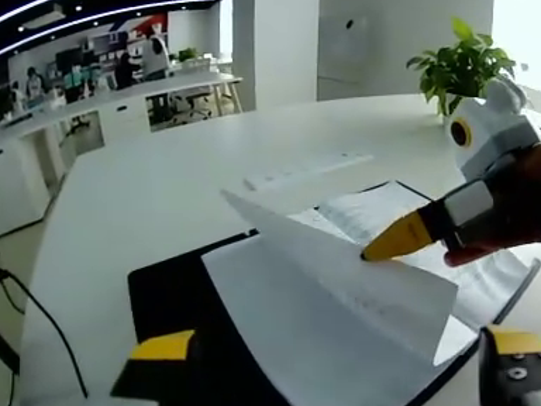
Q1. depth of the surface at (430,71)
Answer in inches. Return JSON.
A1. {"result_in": 31.3}

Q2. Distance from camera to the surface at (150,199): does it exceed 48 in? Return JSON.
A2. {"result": false}

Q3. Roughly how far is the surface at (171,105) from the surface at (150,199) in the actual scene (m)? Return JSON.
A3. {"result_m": 4.091}

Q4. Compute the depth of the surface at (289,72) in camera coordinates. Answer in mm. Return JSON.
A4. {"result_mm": 2862}

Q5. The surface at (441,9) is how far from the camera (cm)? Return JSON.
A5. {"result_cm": 200.3}

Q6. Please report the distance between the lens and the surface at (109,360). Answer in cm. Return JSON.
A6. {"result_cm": 25.6}

